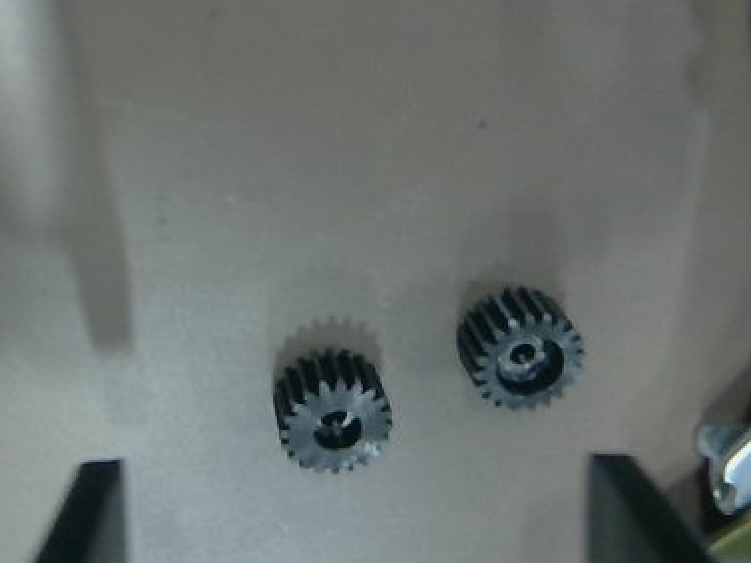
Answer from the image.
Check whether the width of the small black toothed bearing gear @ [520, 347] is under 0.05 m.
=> Yes.
